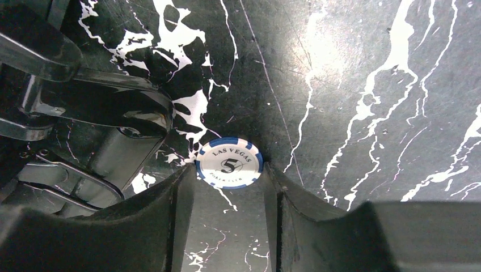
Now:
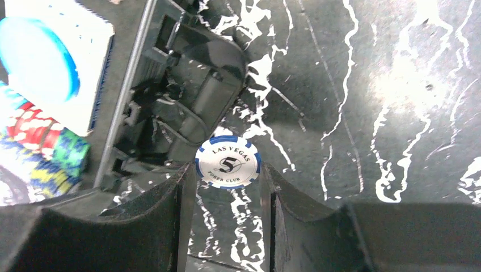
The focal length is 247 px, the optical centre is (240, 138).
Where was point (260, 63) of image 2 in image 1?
[191, 100]
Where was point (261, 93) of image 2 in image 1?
[194, 135]
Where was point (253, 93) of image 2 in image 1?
[184, 134]
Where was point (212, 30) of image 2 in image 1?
[112, 50]
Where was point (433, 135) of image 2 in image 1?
[380, 174]
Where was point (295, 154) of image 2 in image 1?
[237, 197]
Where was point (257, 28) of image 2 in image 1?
[185, 55]
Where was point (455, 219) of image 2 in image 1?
on the gripper
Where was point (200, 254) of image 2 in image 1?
out of view
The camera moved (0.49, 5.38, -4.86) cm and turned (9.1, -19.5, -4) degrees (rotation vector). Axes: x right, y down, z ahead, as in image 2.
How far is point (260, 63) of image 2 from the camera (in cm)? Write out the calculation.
Same point in image 1: (191, 100)
Lens distortion: small
Corrected for the turn = (191, 100) rotated by (-9.1, 19.5, 4) degrees = (277, 140)
Disparity in y = 140 - 63 = 77 px
Pixels from centre = 140 - 138 = 2 px
Depth = (focal length * move down - pixels from centre * move ahead) / disparity = (247 * 5.38 - 2 * (-4.86)) / 77 = (1328.86 - (-9.72)) / 77 = 1338.58 / 77 = 17.4 cm
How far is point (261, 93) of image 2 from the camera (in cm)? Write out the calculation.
Same point in image 1: (194, 135)
Lens distortion: small
Corrected for the turn = (194, 135) rotated by (-9.1, 19.5, 4) degrees = (278, 175)
Disparity in y = 175 - 93 = 82 px
Pixels from centre = 175 - 138 = 37 px
Depth = (focal length * move down - pixels from centre * move ahead) / disparity = (247 * 5.38 - 37 * (-4.86)) / 82 = (1328.86 - (-179.82)) / 82 = 1508.68 / 82 = 18.4 cm
